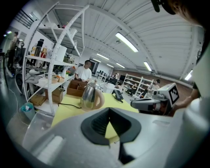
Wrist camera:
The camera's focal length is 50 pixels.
The kettle at (90, 96) is at a depth of 0.31 metres.
In camera coordinates, pixel (129, 89) has a depth of 3.95 metres.
Pixel (104, 37) sits 2.09 metres from the camera.
Measured from the camera, pixel (116, 50) is 3.09 metres away.
For pixel (120, 46) versus pixel (68, 111), closer to the camera is pixel (68, 111).
Seen from the camera, pixel (126, 88) lies further off than pixel (119, 95) by about 3.79 metres.
In the real scene, the kettle at (90, 96) and pixel (104, 37) are separated by 3.09 metres, point to point.
